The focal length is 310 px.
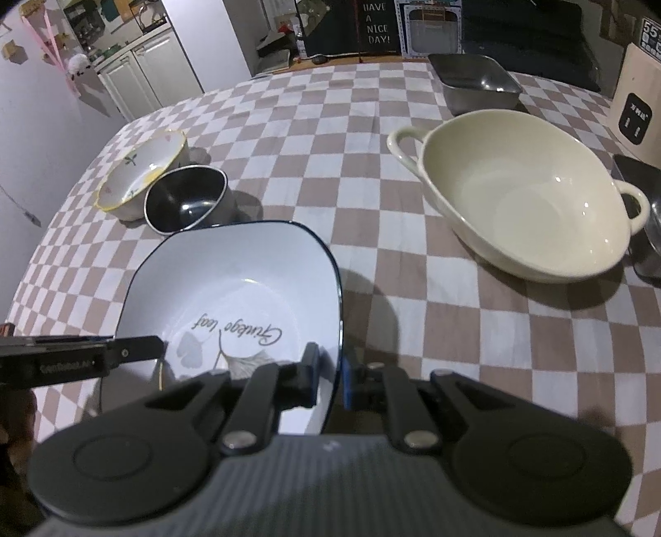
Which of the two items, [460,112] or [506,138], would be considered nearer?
[506,138]

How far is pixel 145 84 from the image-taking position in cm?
180.5

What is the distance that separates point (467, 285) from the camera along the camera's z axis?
0.208m

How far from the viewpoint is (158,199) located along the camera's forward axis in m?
0.285

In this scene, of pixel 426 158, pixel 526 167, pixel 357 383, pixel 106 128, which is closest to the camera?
pixel 357 383

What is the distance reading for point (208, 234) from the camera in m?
0.200

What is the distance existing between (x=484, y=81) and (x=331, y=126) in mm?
252

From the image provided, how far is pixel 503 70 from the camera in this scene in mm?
291

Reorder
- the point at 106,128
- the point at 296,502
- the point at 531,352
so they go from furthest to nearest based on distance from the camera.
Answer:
the point at 106,128 → the point at 531,352 → the point at 296,502

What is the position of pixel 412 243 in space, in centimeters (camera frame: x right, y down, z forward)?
(6.5, -2.9, 23.6)

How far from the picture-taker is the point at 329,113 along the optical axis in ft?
1.185

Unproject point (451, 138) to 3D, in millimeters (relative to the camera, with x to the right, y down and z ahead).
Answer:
(106, -124, 233)

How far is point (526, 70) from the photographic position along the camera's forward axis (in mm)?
1035

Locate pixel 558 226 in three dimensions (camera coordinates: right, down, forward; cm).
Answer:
(20.2, -4.8, 21.3)

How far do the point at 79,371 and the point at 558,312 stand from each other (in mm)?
318

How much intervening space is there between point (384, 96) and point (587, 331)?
0.368m

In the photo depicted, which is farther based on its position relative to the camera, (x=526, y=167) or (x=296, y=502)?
(x=526, y=167)

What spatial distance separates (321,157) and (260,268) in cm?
17.3

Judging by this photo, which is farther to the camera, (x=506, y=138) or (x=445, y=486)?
(x=506, y=138)

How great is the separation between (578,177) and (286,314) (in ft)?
0.908

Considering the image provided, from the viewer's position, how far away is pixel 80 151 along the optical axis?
78.0 cm

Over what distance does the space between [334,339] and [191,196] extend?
254mm

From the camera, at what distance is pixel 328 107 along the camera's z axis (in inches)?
14.56
